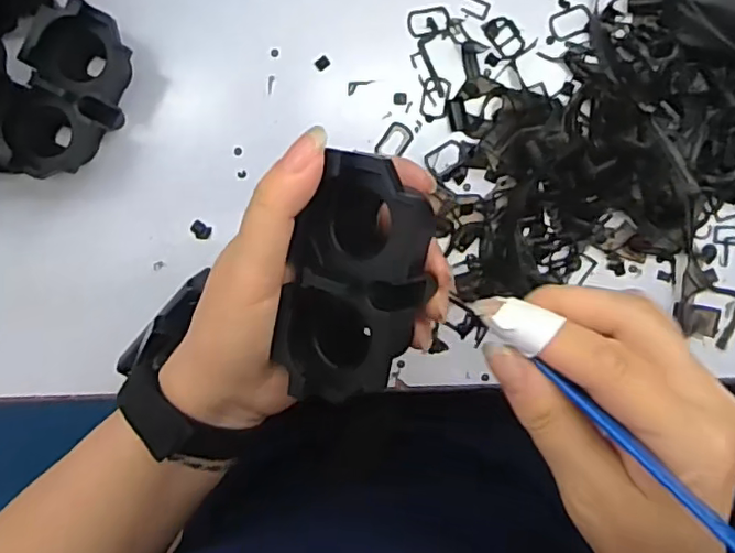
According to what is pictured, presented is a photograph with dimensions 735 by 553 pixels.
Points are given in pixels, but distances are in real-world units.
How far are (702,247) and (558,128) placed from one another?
0.378 feet

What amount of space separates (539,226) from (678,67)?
0.385ft

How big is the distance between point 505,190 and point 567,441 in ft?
0.675

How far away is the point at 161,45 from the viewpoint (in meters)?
0.396

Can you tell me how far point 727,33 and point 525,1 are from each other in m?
0.112

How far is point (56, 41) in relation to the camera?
0.355m

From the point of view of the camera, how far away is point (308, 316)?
273 millimetres

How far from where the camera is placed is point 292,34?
0.392 metres

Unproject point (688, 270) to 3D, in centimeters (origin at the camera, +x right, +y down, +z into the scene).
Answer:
(19.2, -0.4, 39.1)

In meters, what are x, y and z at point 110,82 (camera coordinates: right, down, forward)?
(-0.148, -0.111, 0.367)

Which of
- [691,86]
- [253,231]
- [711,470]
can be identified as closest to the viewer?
[711,470]

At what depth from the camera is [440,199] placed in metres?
0.395

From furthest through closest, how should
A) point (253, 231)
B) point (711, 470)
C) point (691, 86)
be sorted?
1. point (691, 86)
2. point (253, 231)
3. point (711, 470)

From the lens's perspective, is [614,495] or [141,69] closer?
[614,495]

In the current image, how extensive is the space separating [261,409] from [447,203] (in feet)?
0.584

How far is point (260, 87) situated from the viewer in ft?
1.295

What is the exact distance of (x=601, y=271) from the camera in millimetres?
398

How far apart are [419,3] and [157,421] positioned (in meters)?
0.280

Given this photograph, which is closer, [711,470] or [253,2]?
[711,470]

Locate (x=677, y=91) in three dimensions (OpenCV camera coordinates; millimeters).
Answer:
(174, -103, 366)

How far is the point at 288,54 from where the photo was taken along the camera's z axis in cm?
39.3

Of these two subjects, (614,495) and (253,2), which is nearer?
(614,495)

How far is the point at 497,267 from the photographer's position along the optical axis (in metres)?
0.391
